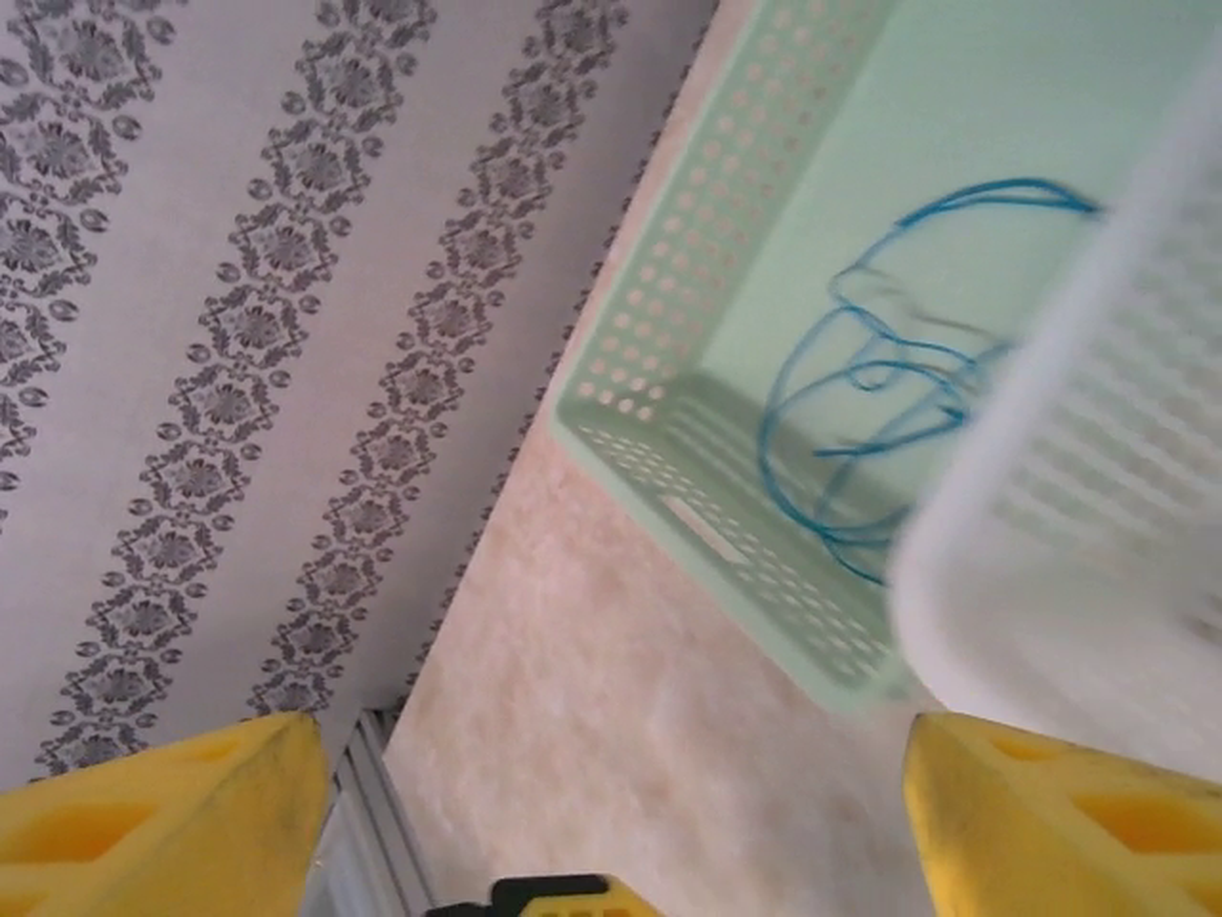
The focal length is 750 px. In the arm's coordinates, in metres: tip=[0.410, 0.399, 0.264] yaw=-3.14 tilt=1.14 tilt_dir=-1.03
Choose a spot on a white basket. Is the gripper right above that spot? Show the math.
White basket: pixel (1058, 564)
Going straight down, the gripper lands at: (1179, 788)
Error right in the picture ≈ 0.002 m
Error up in the picture ≈ 0.062 m
Picture right, in the arm's axes = (cos(yaw), sin(yaw)) = (cos(-3.14), sin(-3.14)) = (-1.000, -0.002)
Picture up, in the arm's axes = (-sin(yaw), cos(yaw)) = (0.002, -1.000)
Move = error right × picture right + error up × picture up = 0.002 × (-1.000, -0.002) + 0.062 × (0.002, -1.000) = (-0.002, -0.062) m
Target = tip + move = (0.410, 0.399) + (-0.002, -0.062) = (0.408, 0.337) m
Length of the move = √((-0.002)² + (-0.062)²) = 0.062 m
Lined up (within 0.02 m)? 0.062 ≥ 0.02, so no
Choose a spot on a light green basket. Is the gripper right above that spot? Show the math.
Light green basket: pixel (974, 90)
Going straight down, the gripper lands at: (1179, 788)
Error right in the picture ≈ 0.007 m (measured in the arm's xy plane; from this camera angle, the point appears left of the landing spot)
Error up in the picture ≈ 0.314 m
Picture right, in the arm's axes = (cos(yaw), sin(yaw)) = (cos(-3.14), sin(-3.14)) = (-1.000, -0.002)
Picture up, in the arm's axes = (-sin(yaw), cos(yaw)) = (0.002, -1.000)
Move = error right × picture right + error up × picture up = 0.007 × (-1.000, -0.002) + 0.314 × (0.002, -1.000) = (-0.006, -0.314) m
Target = tip + move = (0.410, 0.399) + (-0.006, -0.314) = (0.404, 0.085) m
Length of the move = √((-0.006)² + (-0.314)²) = 0.314 m
Lined up (within 0.02 m)? 0.314 ≥ 0.02, so no
